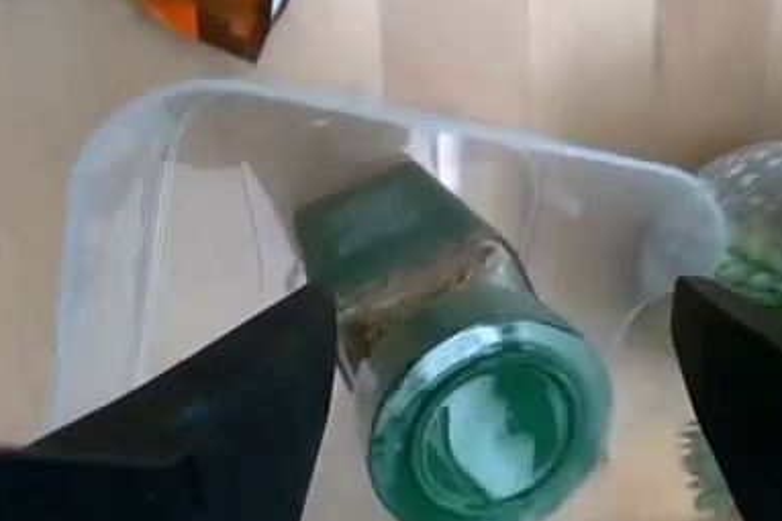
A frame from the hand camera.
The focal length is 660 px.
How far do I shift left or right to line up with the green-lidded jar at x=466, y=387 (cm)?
Left: 0.5 cm

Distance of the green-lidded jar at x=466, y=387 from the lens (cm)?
~10.9 cm

